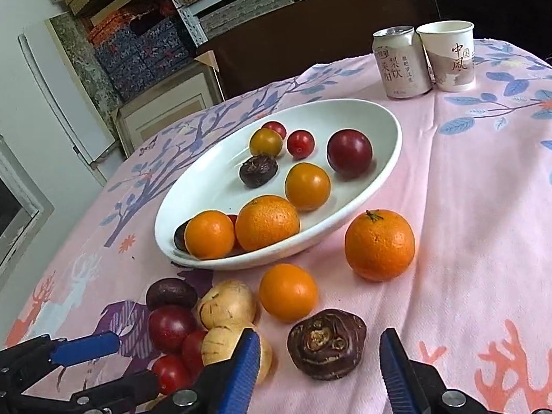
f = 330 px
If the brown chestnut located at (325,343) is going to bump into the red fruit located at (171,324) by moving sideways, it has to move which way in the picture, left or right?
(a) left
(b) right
a
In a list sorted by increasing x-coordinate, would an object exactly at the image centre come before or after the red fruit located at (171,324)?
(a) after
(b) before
a
